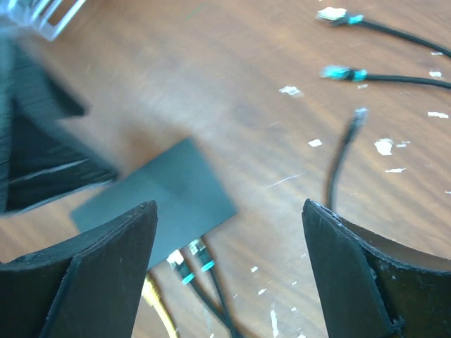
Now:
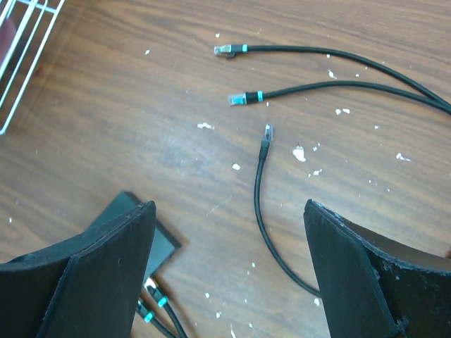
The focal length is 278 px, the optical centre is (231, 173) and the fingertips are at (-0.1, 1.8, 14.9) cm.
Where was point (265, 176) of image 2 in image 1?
[343, 160]
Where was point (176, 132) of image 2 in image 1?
[256, 89]
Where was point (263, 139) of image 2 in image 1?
[351, 121]
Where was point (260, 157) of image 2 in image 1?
[343, 139]
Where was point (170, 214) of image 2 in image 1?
[232, 175]
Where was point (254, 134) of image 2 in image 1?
[341, 114]
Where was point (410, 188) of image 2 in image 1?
out of view
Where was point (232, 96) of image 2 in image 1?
[330, 67]
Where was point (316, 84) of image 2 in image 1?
[421, 79]
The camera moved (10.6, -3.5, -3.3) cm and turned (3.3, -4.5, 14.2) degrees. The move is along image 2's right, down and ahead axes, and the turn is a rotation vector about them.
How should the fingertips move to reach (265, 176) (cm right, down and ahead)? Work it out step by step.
Same point in image 1: (343, 160)
Lens distortion: small
Corrected for the turn = (343, 160) rotated by (-3.3, 4.5, -14.2) degrees = (364, 145)
Disparity in x = 364 - 265 = 99 px
Pixels from centre = 364 - 231 = 133 px
Depth = (focal length · move right - pixels from centre · move ahead) / disparity = (278 · 10.6 - 133 · (-3.3)) / 99 = (2946.8 - (-438.9)) / 99 = 3385.7 / 99 = 34.2 cm
Right of the camera = (x - centre x) · depth / focal length = (265 - 231) · 34.2 / 278 = 4.2 cm
Down from the camera = (y - centre y) · depth / focal length = (176 - 173) · 34.2 / 278 = 0.4 cm
From the fingertips = (right, down, depth) - fingertips = (4.2, 0.4, 34.2) - (-0.1, 1.8, 14.9) = (4.3, -1.4, 19.3) cm
If I closed now, would that point be between the fingertips? no
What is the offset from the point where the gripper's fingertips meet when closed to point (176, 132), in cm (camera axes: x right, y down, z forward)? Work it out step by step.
Same point in image 1: (256, 89)
Lens distortion: small
Corrected for the turn = (256, 89) rotated by (-3.3, 4.5, -14.2) degrees = (258, 99)
Disparity in x = 258 - 176 = 82 px
Pixels from centre = 258 - 231 = 27 px
Depth = (focal length · move right - pixels from centre · move ahead) / disparity = (278 · 10.6 - 27 · (-3.3)) / 82 = (2946.8 - (-89.1)) / 82 = 3035.9 / 82 = 37.0 cm
Right of the camera = (x - centre x) · depth / focal length = (176 - 231) · 37.0 / 278 = -7.3 cm
Down from the camera = (y - centre y) · depth / focal length = (132 - 173) · 37.0 / 278 = -5.5 cm
From the fingertips = (right, down, depth) - fingertips = (-7.3, -5.5, 37.0) - (-0.1, 1.8, 14.9) = (-7.2, -7.3, 22.1) cm
If I closed now, would that point be between the fingertips? no
